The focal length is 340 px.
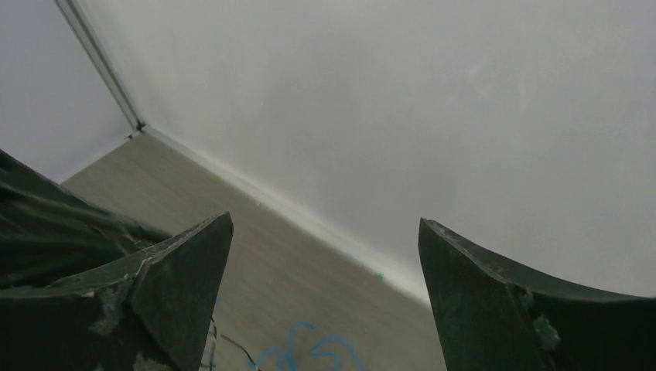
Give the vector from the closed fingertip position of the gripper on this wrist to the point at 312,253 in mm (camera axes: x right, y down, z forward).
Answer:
(-29, 103, 446)

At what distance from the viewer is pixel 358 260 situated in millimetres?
588

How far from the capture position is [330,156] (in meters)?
0.49

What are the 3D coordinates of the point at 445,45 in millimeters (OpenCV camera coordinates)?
(100, -123, 288)

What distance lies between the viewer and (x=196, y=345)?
114 millimetres

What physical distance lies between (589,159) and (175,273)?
0.32m

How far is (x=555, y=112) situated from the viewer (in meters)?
0.27

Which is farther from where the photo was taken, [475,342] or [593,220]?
[593,220]

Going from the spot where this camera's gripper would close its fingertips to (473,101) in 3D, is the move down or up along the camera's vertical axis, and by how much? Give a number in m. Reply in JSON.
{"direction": "up", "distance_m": 0.095}

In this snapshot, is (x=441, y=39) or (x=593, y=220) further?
(x=593, y=220)

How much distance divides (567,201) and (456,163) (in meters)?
0.11

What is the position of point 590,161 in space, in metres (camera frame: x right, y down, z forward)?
(0.219, -0.021, 0.279)

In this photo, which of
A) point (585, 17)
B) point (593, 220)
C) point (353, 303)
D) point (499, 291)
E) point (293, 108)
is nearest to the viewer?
point (499, 291)

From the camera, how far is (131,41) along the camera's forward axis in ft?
2.04

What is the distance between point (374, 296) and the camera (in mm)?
542

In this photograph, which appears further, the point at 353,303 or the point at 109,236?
the point at 353,303

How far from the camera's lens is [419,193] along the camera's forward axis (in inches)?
16.84

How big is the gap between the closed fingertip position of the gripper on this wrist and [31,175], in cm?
13.8

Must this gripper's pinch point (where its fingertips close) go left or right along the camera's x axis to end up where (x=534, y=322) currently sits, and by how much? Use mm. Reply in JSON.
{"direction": "right", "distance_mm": 44}

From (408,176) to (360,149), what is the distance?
0.232ft

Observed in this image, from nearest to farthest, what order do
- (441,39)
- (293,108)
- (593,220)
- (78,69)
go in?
(441,39)
(593,220)
(293,108)
(78,69)

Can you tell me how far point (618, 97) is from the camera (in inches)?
9.42

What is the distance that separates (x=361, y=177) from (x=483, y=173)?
173 mm

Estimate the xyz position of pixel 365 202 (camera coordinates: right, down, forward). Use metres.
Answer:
(0.054, 0.024, 0.511)

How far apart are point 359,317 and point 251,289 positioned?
0.18m

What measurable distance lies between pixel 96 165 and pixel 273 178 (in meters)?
0.44

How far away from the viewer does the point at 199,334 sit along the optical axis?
11.7cm
